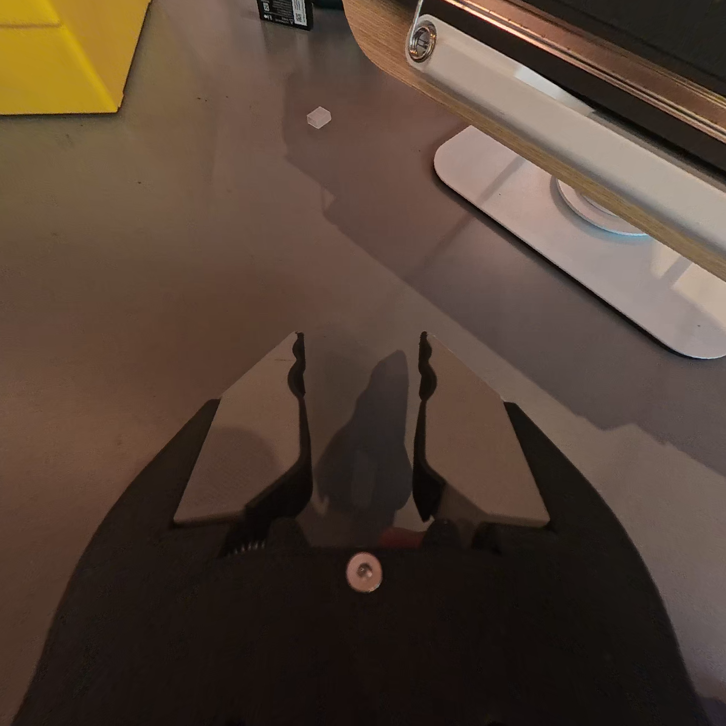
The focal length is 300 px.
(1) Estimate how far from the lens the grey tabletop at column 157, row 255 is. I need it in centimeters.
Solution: 19.0 centimeters.
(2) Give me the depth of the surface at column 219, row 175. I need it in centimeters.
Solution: 21.6 centimeters.
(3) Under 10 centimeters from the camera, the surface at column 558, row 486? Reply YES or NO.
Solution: YES.
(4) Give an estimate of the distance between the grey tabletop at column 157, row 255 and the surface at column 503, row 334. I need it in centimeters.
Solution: 21.7 centimeters.
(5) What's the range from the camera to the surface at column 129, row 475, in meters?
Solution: 0.145 meters.
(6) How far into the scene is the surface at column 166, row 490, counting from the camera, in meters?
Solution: 0.066 meters.
